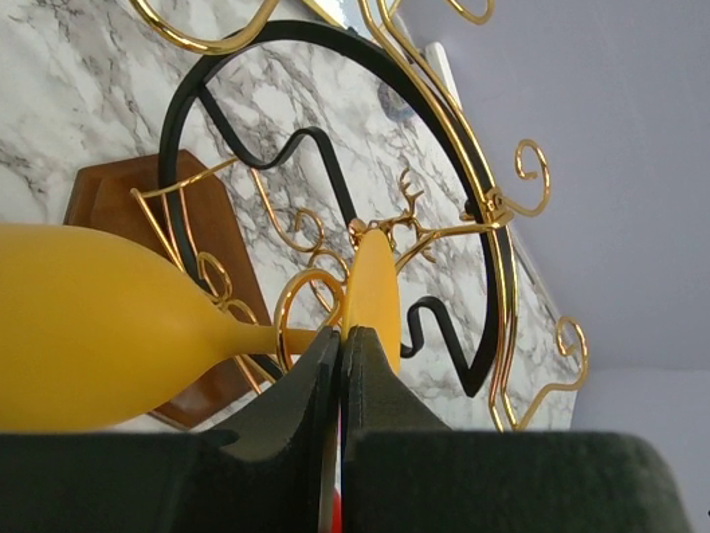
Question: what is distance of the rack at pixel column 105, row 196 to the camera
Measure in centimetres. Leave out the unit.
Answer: 38.7

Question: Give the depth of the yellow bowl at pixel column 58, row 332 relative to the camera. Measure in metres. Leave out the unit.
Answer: 0.164

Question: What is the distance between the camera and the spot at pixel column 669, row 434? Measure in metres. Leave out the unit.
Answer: 0.946

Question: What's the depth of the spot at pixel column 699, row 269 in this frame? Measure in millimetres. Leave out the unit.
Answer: 821

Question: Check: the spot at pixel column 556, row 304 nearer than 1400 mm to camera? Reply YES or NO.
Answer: YES

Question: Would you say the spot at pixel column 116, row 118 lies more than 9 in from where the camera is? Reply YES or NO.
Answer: YES

